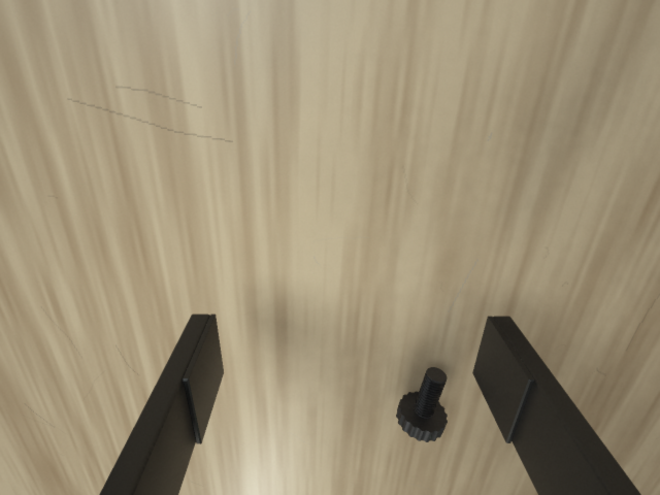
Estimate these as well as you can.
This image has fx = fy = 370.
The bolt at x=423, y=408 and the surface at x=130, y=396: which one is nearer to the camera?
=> bolt at x=423, y=408
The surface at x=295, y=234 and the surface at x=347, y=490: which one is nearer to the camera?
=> surface at x=295, y=234
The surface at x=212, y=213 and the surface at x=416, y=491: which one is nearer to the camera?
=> surface at x=212, y=213
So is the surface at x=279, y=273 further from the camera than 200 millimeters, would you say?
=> no
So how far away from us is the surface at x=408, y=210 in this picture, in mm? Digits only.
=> 120
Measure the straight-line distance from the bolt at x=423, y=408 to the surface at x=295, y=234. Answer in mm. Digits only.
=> 83
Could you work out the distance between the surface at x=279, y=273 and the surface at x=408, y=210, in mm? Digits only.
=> 50
